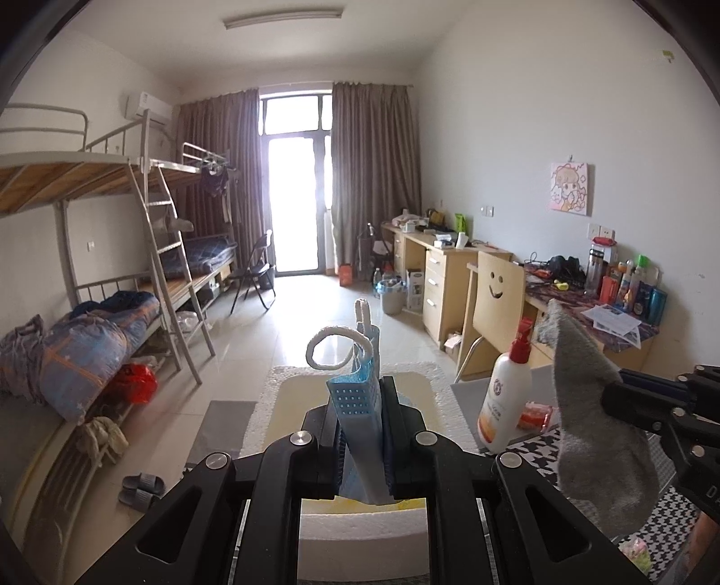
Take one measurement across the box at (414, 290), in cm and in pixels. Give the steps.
Physical size ≈ 37.2 cm
Opposite edges: (414, 271), (414, 310)
Size in the image = 310 − 271 = 39 px
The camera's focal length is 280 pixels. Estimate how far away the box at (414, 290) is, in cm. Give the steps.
Distance from the camera = focal length × physical size ÷ size in the image = 280 × 37.2 ÷ 39 = 267.1 cm
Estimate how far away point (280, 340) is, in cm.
214.9
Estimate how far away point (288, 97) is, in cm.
282.0
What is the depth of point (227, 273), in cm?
300.4
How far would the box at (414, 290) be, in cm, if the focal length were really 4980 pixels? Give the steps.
Distance from the camera = focal length × physical size ÷ size in the image = 4980 × 37.2 ÷ 39 = 4750.2 cm
